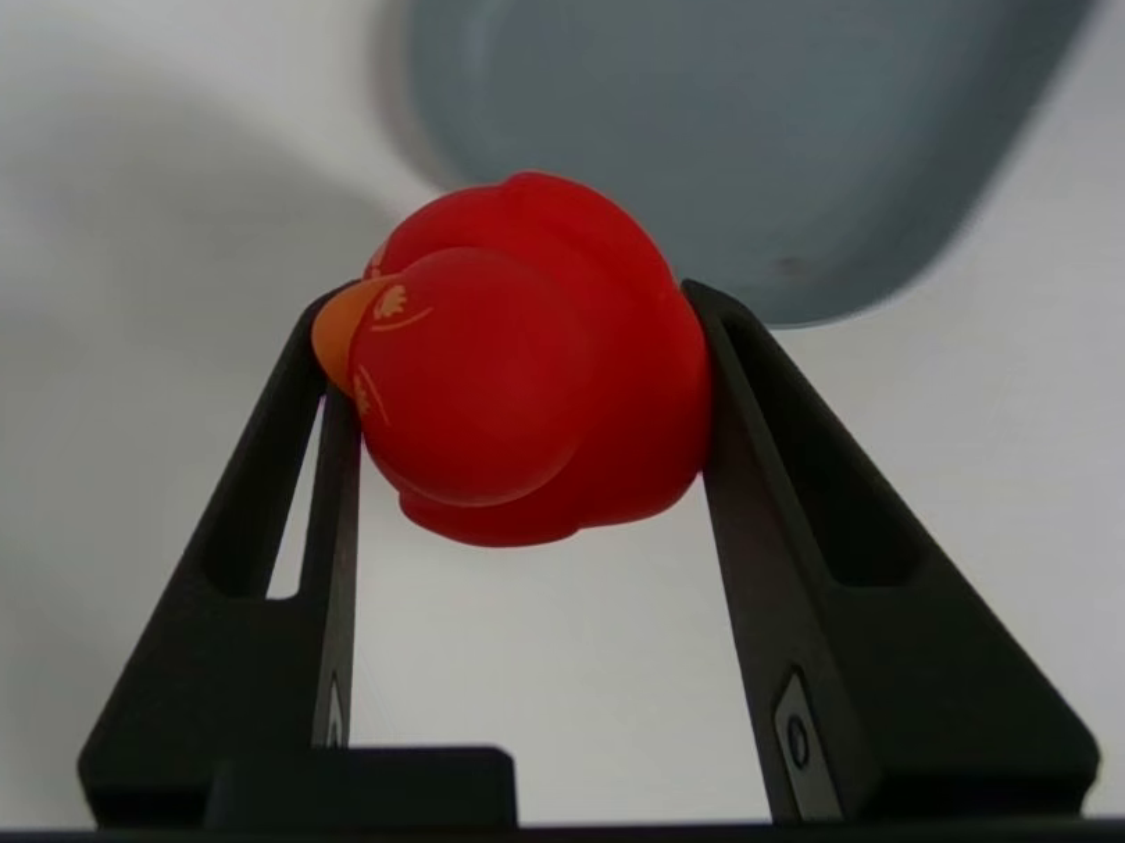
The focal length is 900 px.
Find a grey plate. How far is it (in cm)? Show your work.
Pixel: (743, 28)
Edge pixels: (410, 84), (1043, 84)
Size in pixels = 1043 - 410 = 633 px
Physical size ~ 15.1 cm
Depth = focal length * physical size / size in pixels = 900 * 15.1 / 633 = 21.5 cm
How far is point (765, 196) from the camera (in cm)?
21.6
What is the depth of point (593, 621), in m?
0.224
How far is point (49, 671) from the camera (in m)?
0.256
